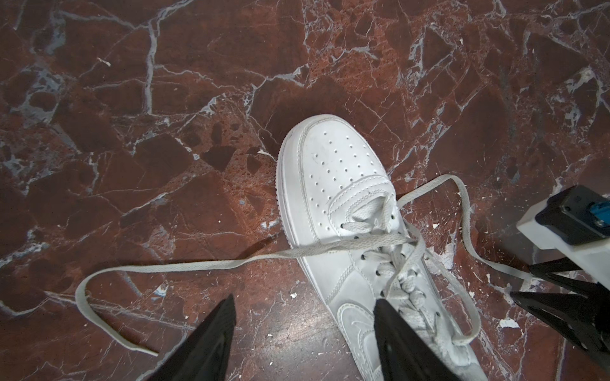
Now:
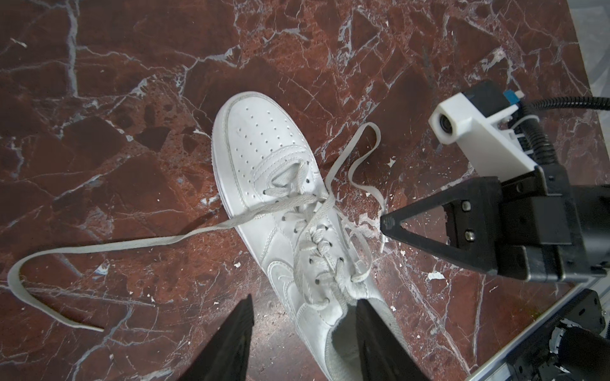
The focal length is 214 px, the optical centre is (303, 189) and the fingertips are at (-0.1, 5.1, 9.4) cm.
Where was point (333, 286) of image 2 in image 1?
[432, 348]
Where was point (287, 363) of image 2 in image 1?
out of view
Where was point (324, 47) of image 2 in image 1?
[394, 66]
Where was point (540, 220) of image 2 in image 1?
out of view
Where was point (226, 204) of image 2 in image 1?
[291, 232]
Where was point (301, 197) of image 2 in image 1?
[388, 236]
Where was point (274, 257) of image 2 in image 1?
[347, 299]
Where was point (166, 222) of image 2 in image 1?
[225, 244]
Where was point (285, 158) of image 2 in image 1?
[368, 190]
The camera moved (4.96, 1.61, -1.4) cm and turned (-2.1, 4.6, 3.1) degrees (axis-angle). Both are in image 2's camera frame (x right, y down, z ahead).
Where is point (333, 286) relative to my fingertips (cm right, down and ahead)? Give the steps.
In image 1: (432, 348)
Lens distortion: small
With the camera's turn undone = (432, 348) rotated by (2.1, -4.6, -3.1) degrees = (414, 323)
Shift in x = 414 - 333 = 81 px
Pixels from centre = 414 - 303 = 111 px
Depth = (focal length · move right - pixels from centre · move ahead) / shift = (214 · 4.96 - 111 · (-1.4)) / 81 = (1061.44 - (-155.4)) / 81 = 1216.84 / 81 = 15.0 cm
Right of the camera ≈ 2.1 cm
Down from the camera ≈ 6.4 cm
From the fingertips = (right, down, depth) - fingertips = (2.1, 6.4, 15.0) - (-0.1, 5.1, 9.4) = (2.2, 1.3, 5.6) cm
Is that point where the fingertips would close? no
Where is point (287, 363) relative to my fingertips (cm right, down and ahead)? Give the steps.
In image 1: out of view, so can't triangulate
Depth by eye ≈ 24.5 cm
Right of the camera ≈ -1.9 cm
Down from the camera ≈ 18.6 cm
From the fingertips = (right, down, depth) - fingertips = (-1.9, 18.6, 24.5) - (-0.1, 5.1, 9.4) = (-1.8, 13.5, 15.1) cm
Is that point where the fingertips would close? no
